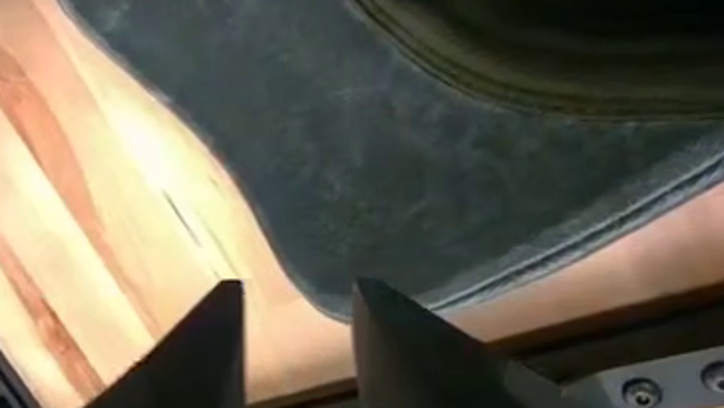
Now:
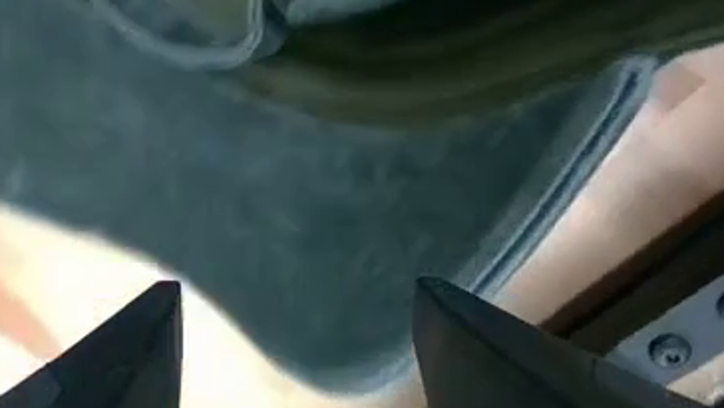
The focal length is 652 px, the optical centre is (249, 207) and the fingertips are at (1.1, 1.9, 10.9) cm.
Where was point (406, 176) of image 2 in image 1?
[491, 150]
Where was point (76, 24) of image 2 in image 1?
out of view
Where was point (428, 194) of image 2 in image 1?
[506, 172]
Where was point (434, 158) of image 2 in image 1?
[526, 143]
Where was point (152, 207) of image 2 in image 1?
[228, 91]
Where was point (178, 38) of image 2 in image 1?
out of view
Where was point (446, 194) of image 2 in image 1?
[525, 178]
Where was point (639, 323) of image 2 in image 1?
[623, 361]
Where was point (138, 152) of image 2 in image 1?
[239, 33]
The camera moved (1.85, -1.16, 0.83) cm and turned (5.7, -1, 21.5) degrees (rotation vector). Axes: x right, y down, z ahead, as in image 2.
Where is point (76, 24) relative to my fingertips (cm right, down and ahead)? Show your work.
In image 1: out of view, so can't triangulate
Depth by eye ≈ 16.9 cm
Right of the camera = (x - centre x) · depth / focal length = (76 - 249) · 16.9 / 652 = -4.5 cm
Down from the camera = (y - centre y) · depth / focal length = (24 - 207) · 16.9 / 652 = -4.7 cm
Offset = (right, down, depth) - fingertips = (-4.5, -4.7, 16.9) - (1.1, 1.9, 10.9) = (-5.6, -6.6, 6.0) cm
Between the fingers? no
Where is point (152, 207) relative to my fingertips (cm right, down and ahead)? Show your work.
In image 1: (228, 91)
Lens distortion: small
With the camera's turn undone = (228, 91) rotated by (-5.7, 1, -21.5) degrees = (211, 169)
Parallax in x = 211 - 152 = 59 px
Pixels from centre = 211 - 249 = -38 px
Depth = (focal length · move right - pixels from centre · move ahead) / parallax = (652 · 1.85 - (-38) · 0.83) / 59 = (1206.2 - (-31.54)) / 59 = 1237.74 / 59 = 21.0 cm
Right of the camera = (x - centre x) · depth / focal length = (152 - 249) · 21.0 / 652 = -3.1 cm
Down from the camera = (y - centre y) · depth / focal length = (207 - 207) · 21.0 / 652 = 0.0 cm
Offset = (right, down, depth) - fingertips = (-3.1, 0.0, 21.0) - (1.1, 1.9, 10.9) = (-4.2, -1.9, 10.1) cm
Between the fingers? no
